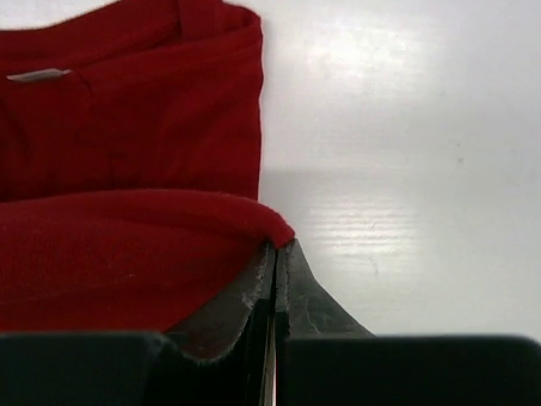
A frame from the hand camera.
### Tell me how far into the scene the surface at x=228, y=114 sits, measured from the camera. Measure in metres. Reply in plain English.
Seen from the camera, the surface at x=228, y=114 lies at a depth of 0.277 metres.

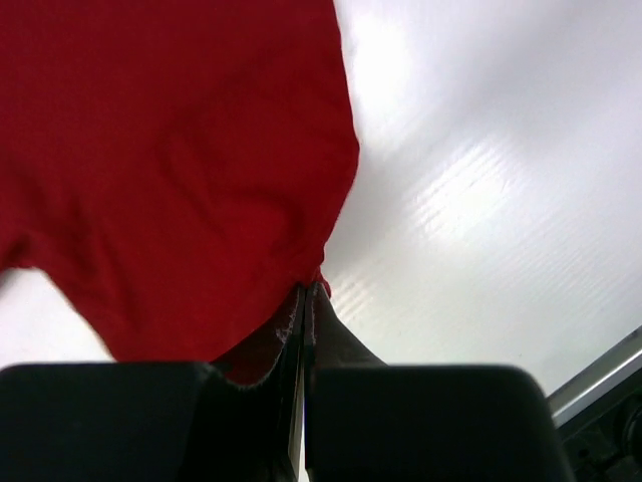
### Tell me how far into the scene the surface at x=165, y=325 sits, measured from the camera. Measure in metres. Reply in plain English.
Seen from the camera, the surface at x=165, y=325 lies at a depth of 0.232 metres.

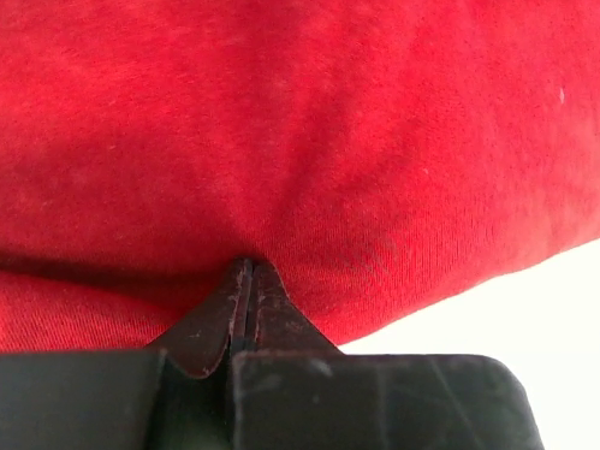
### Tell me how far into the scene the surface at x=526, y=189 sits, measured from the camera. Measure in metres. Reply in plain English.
Seen from the camera, the surface at x=526, y=189 lies at a depth of 0.180 metres.

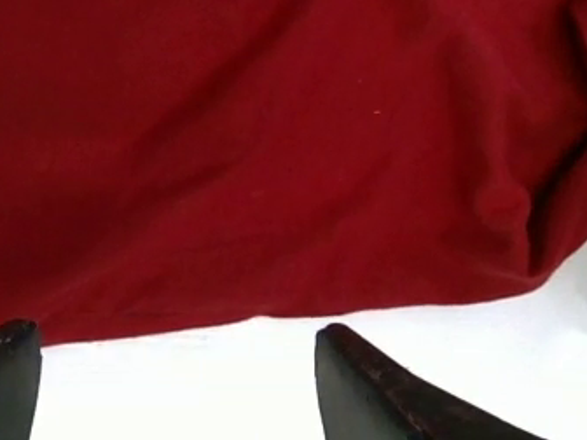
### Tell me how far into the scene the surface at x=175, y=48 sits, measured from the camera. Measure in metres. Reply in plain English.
Seen from the camera, the surface at x=175, y=48 lies at a depth of 0.181 metres.

